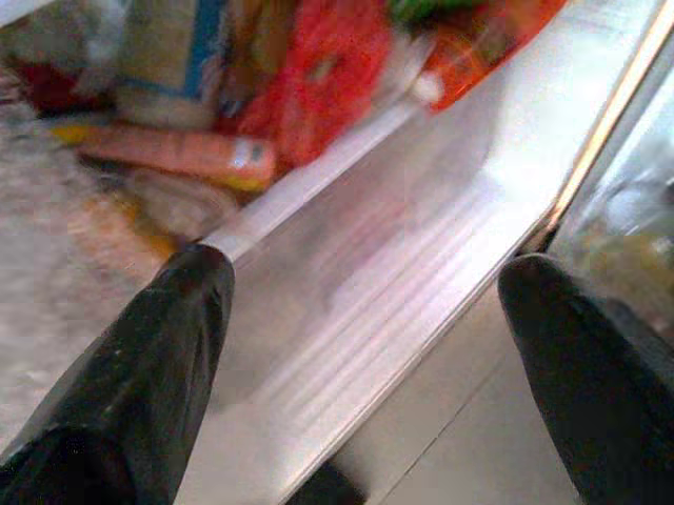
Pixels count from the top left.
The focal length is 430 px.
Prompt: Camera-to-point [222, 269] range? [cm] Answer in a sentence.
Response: The distance between the lens and point [222, 269] is 9cm.

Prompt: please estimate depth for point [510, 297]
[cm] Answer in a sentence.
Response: From the look of it, point [510, 297] is 10cm from the camera.

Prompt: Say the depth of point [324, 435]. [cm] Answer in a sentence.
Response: In camera coordinates, point [324, 435] has a depth of 54cm.

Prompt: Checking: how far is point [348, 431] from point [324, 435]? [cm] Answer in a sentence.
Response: The estimated distance from point [324, 435] to point [348, 431] is 4cm.

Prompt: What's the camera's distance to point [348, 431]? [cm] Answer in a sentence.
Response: The z-distance from the camera to point [348, 431] is 57cm.

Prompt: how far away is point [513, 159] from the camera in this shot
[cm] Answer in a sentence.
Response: The distance from the camera to point [513, 159] is 66cm.

